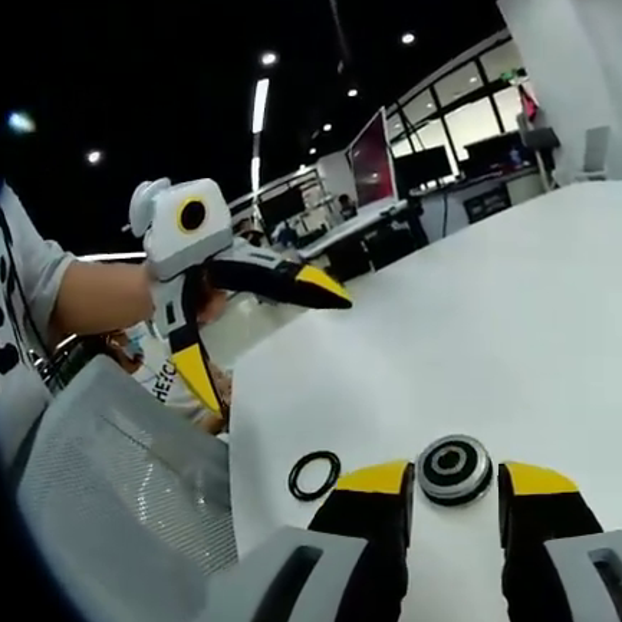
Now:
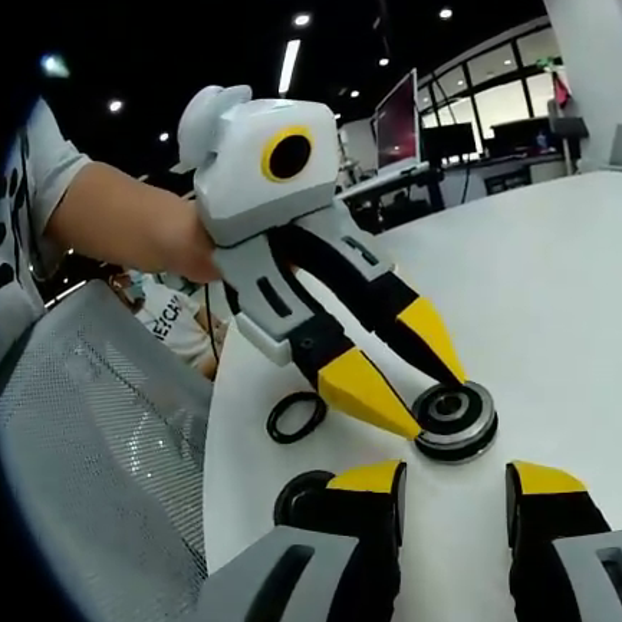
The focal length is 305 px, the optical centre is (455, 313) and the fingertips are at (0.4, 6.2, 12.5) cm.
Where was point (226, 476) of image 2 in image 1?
[254, 533]
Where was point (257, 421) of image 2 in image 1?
[278, 481]
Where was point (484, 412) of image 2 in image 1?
[480, 463]
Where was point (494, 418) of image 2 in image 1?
[490, 464]
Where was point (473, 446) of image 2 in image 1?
[473, 492]
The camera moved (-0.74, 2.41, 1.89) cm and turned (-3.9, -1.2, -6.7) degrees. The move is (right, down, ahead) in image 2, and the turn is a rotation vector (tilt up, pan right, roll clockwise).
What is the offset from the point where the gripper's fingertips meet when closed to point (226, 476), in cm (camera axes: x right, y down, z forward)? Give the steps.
Same point in image 1: (254, 533)
Lens distortion: too large to triangulate
Depth by eye ≈ 13.5 cm
Right of the camera ≈ -14.8 cm
Down from the camera ≈ 10.5 cm
From the fingertips = (right, down, depth) - fingertips = (-14.8, 10.5, 13.5) - (0.4, 6.2, 12.5) = (-15.2, 4.3, 1.0) cm
Between the fingers? no
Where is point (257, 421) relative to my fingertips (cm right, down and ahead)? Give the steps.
Same point in image 1: (278, 481)
Lens distortion: too large to triangulate
Depth by eye ≈ 17.9 cm
Right of the camera ≈ -14.4 cm
Down from the camera ≈ 7.9 cm
From the fingertips = (right, down, depth) - fingertips = (-14.4, 7.9, 17.9) - (0.4, 6.2, 12.5) = (-14.8, 1.7, 5.4) cm
Between the fingers? no
